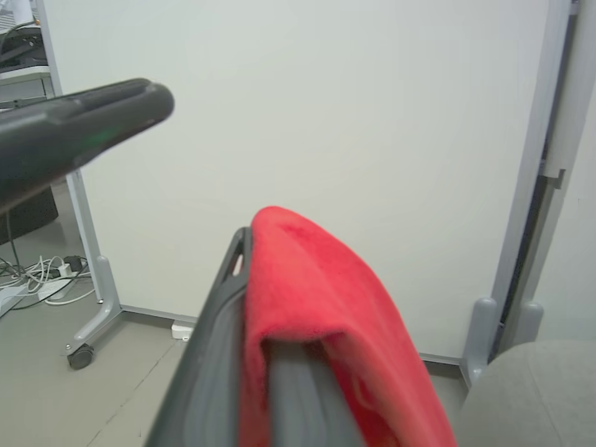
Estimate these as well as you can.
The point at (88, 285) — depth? 111.4 cm
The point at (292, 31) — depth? 54.2 cm
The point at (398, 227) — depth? 64.0 cm
